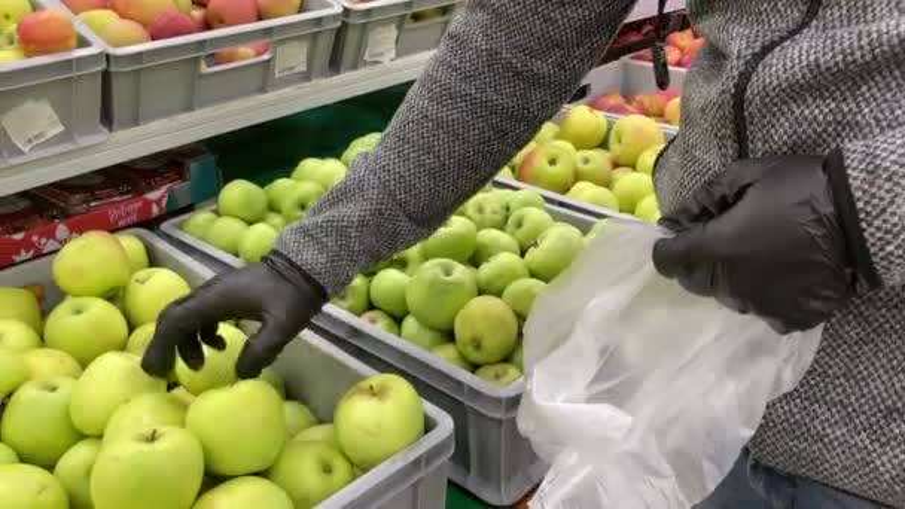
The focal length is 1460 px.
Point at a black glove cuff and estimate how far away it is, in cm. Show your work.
Position in the image: (850, 222)
Edges: (831, 152), (870, 289)
Size in pixels = sqrt((870 - 831)^2 + (289 - 152)^2) = 142 px
True size: about 8.3 cm
Distance from the camera = focal length * true size / size in pixels = 1460 * 8.3 / 142 = 85.3 cm
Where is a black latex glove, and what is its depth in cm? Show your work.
Position in the image: (770, 241)
Edges: (660, 241), (862, 241)
Size in pixels = 862 - 660 = 202 px
True size: about 12.0 cm
Distance from the camera = focal length * true size / size in pixels = 1460 * 12.0 / 202 = 86.7 cm
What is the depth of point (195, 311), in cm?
115.4
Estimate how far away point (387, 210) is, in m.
1.138
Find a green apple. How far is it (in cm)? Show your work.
Position in the image: (238, 427)
Edges: (206, 463), (273, 389)
Size in pixels = sqrt((273 - 206)^2 + (463 - 389)^2) = 100 px
True size: about 8.1 cm
Distance from the camera = focal length * true size / size in pixels = 1460 * 8.1 / 100 = 118.3 cm
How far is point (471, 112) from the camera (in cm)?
112.1
